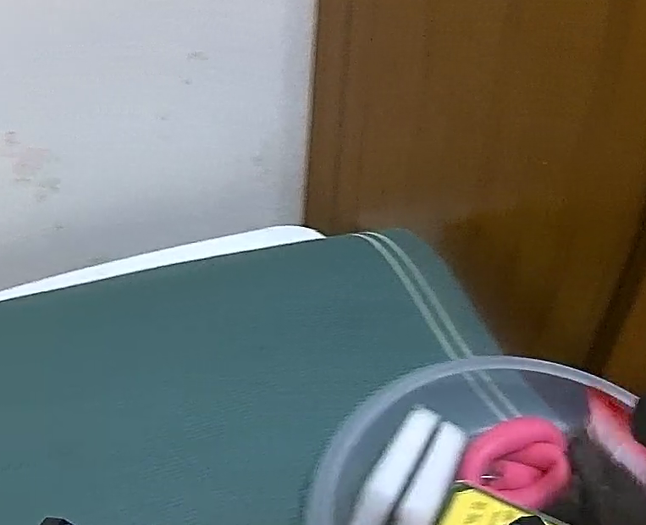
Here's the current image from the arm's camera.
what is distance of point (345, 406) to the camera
Approximately 26.8 centimetres.
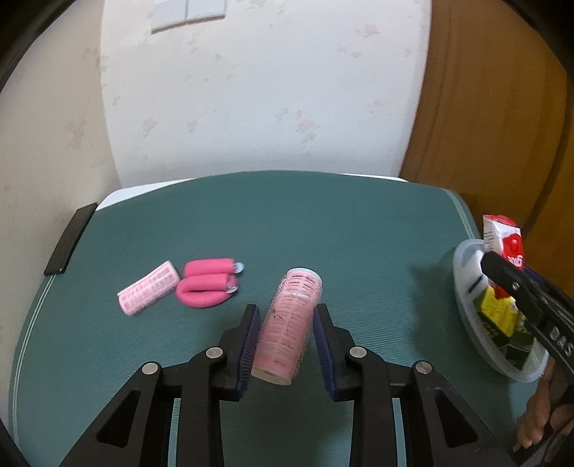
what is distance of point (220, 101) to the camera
Approximately 39.7 centimetres.
